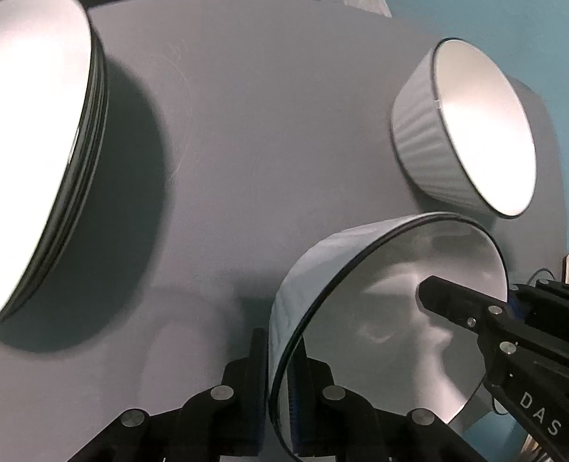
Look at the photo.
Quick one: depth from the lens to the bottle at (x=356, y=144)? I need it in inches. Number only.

Can't see any bottle.

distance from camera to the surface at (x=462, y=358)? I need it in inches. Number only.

4.5

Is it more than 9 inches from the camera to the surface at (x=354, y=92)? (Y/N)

N.

